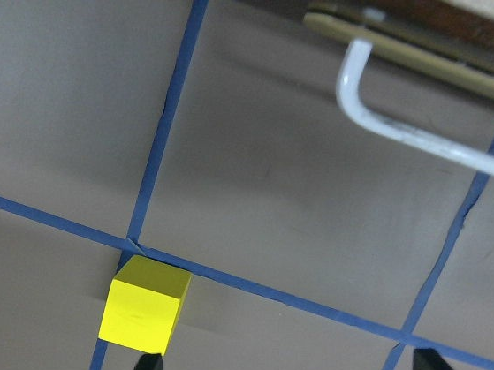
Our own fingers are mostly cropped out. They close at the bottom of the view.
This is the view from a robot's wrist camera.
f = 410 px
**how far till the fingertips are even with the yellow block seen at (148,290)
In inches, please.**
Roughly 5.0 inches ahead of the tips.

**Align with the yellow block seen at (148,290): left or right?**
Left, that's it.

